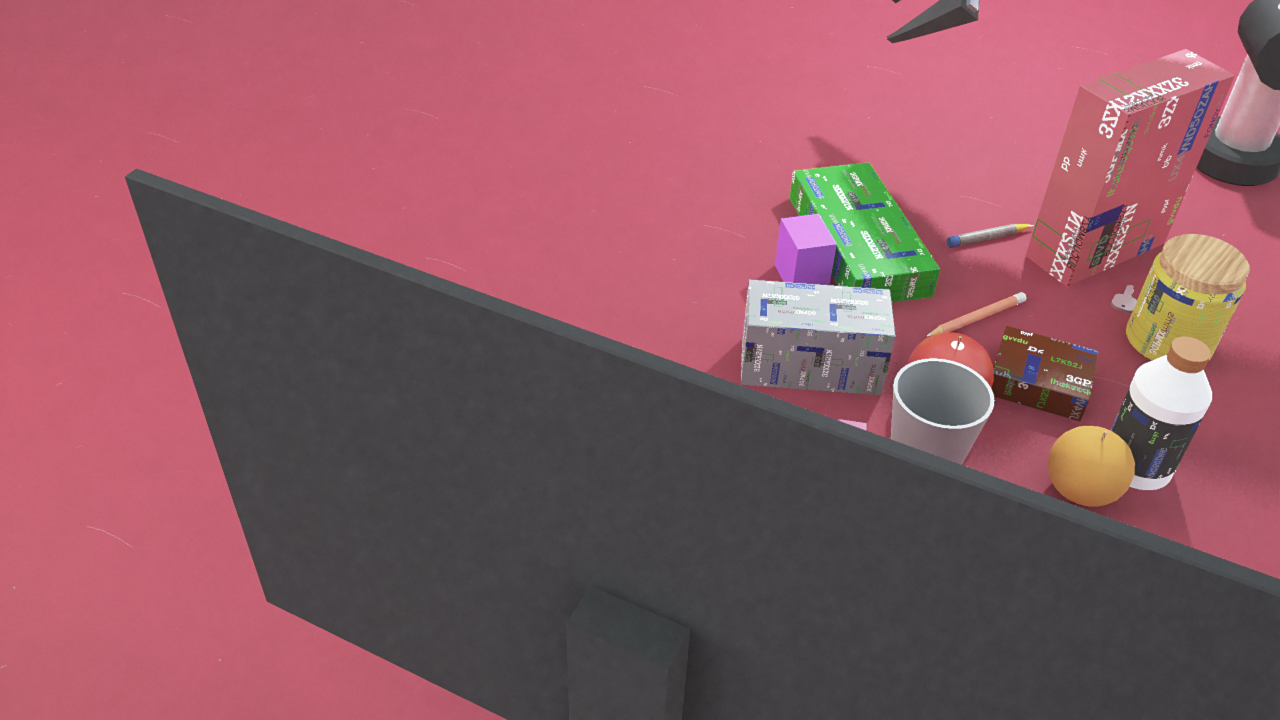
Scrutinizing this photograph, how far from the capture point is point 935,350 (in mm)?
1028

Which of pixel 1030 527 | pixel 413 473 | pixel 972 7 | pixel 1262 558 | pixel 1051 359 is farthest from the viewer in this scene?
pixel 972 7

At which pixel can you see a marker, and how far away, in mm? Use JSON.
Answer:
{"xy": [985, 235], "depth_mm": 1251}

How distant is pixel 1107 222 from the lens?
1167 millimetres

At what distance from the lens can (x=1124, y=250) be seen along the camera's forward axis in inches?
48.16

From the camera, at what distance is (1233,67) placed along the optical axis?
1558 mm

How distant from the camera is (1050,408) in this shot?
106.5 centimetres

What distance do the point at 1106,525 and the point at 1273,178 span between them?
3.741ft

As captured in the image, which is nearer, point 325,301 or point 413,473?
point 325,301

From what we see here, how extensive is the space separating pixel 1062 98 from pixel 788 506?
119.1 cm

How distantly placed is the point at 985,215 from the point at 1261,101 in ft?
1.105

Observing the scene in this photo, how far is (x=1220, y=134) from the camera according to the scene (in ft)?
4.444

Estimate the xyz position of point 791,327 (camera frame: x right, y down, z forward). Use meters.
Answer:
(0.136, -0.029, 1.033)

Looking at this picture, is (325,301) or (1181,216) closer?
(325,301)

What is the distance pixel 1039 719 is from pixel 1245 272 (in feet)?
2.384

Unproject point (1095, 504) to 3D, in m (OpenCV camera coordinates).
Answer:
(0.380, 0.121, 0.964)

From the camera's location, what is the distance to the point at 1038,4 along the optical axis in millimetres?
1681

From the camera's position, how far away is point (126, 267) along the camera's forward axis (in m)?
1.190

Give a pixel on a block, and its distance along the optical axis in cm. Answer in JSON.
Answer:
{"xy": [805, 250], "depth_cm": 114.5}
